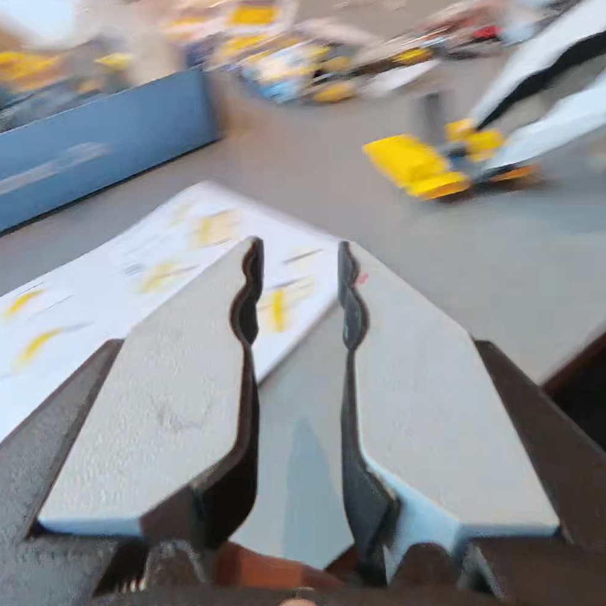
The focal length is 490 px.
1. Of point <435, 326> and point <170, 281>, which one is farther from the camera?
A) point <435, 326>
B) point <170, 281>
B) point <170, 281>
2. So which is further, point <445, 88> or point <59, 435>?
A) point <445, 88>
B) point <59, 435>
A) point <445, 88>
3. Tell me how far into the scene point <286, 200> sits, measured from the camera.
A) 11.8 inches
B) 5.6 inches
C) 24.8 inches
A) 11.8 inches
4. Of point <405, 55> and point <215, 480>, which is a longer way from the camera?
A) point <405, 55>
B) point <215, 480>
A) point <405, 55>
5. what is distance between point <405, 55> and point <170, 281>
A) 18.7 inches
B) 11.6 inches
B) 11.6 inches
